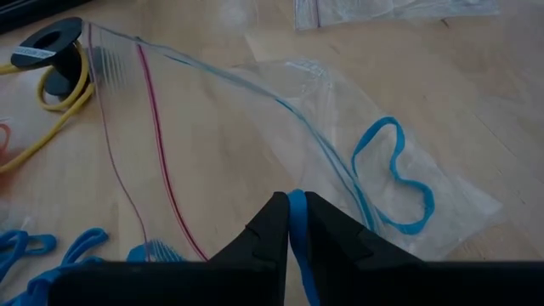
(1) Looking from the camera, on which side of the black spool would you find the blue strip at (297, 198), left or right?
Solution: Right
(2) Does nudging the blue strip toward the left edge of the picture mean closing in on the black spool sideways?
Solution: Yes
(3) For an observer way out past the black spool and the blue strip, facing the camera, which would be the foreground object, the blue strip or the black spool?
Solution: The black spool
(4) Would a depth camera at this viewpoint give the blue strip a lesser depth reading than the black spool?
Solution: Yes
